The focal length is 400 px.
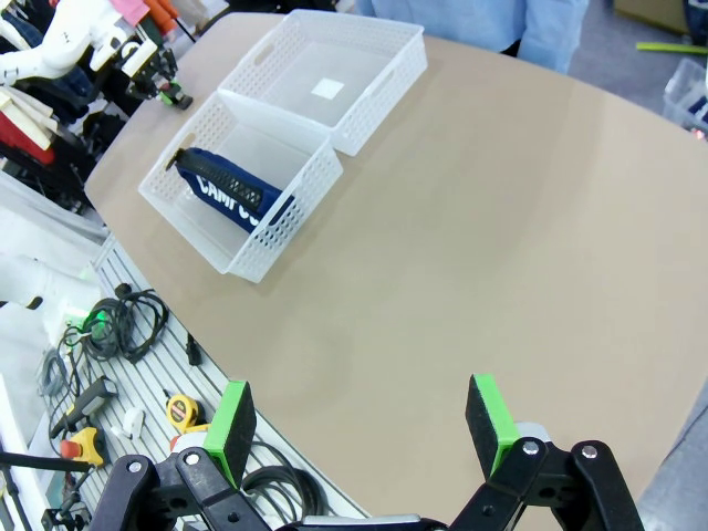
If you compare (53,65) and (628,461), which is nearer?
(628,461)

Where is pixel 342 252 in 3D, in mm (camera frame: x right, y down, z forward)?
(-15, -25, 494)

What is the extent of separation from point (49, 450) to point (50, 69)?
39.74 inches

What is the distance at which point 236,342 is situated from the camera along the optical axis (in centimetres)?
50.7

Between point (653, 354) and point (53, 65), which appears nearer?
point (653, 354)

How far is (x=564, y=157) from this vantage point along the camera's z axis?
16.85 inches

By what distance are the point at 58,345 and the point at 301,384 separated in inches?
28.31

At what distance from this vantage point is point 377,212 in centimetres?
49.5

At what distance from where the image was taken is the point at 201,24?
222.4 cm

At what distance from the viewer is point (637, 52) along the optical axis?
138.8 centimetres

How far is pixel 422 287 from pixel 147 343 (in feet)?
1.937

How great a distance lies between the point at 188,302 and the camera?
56.2 cm

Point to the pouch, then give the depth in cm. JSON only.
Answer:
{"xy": [227, 191], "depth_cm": 49.0}

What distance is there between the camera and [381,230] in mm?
484

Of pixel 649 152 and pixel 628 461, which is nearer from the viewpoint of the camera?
pixel 628 461

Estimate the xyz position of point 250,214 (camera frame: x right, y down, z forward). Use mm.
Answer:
(-128, -73, 484)

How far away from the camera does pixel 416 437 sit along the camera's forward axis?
15.21 inches

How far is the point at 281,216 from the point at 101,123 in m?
3.177
